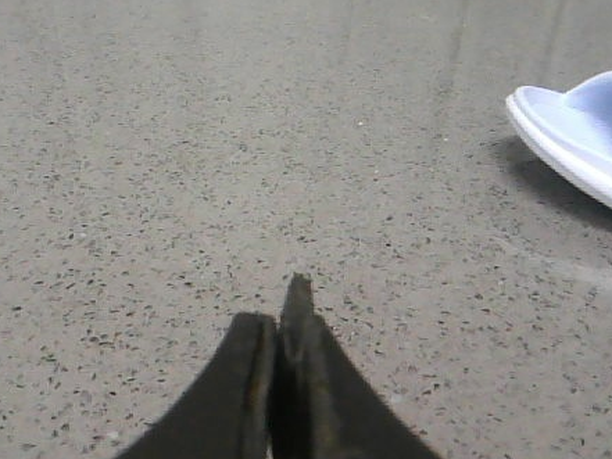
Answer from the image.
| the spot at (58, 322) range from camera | 21 cm |
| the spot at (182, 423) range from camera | 8 cm |
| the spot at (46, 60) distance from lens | 41 cm |
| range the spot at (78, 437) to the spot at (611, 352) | 16 cm |
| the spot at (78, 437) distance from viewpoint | 18 cm |
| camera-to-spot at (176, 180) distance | 29 cm |
